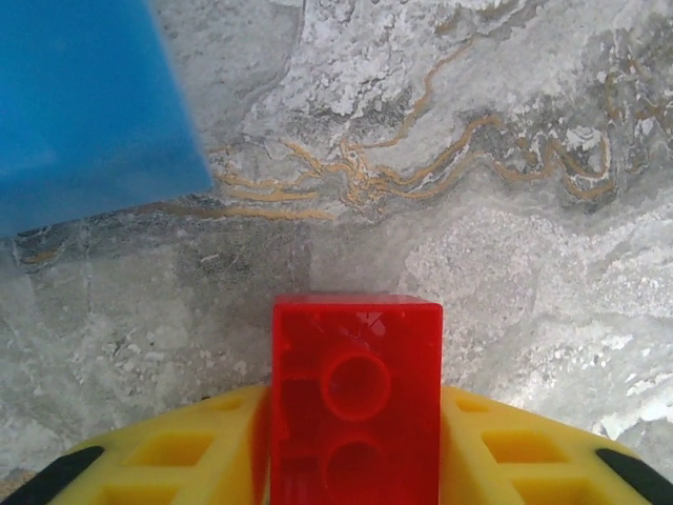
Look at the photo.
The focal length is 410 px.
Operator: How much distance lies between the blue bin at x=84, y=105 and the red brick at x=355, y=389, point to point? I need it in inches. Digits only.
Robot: 2.4
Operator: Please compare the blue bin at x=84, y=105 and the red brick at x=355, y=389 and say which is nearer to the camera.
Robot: blue bin
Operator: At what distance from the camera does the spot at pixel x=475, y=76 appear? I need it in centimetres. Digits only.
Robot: 10.9
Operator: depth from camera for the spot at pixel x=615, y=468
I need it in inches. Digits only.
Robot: 2.3
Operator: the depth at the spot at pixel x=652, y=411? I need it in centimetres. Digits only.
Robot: 11.9
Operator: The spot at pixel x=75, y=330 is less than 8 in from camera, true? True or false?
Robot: True
